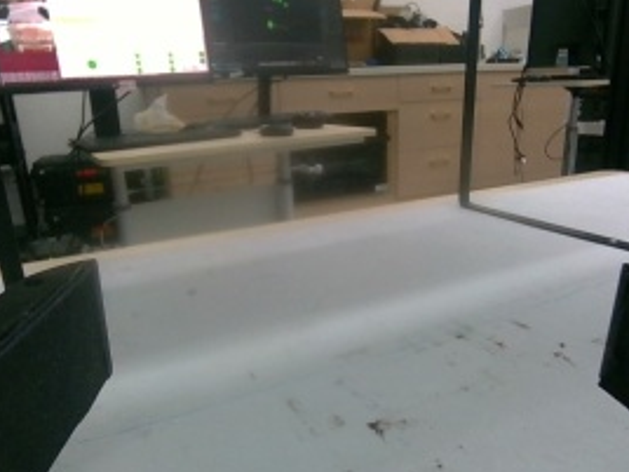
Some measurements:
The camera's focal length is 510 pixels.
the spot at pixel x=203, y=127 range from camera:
1.59 m.
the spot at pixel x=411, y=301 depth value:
0.27 m.
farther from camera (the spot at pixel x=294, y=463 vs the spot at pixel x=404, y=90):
The spot at pixel x=404, y=90.
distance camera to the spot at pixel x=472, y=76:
0.44 m.
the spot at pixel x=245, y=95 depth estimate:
2.11 m.
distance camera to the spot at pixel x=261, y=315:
0.26 m.
